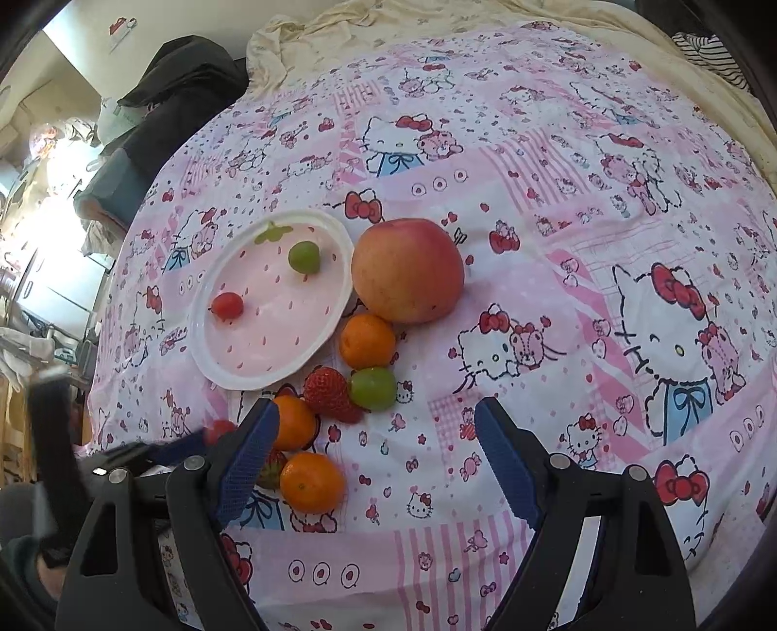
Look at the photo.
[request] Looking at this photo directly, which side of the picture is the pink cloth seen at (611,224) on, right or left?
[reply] right
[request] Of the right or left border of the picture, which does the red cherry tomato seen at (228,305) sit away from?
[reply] right
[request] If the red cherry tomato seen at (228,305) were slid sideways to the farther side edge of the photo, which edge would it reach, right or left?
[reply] right
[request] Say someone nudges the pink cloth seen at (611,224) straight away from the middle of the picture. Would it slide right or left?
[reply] right
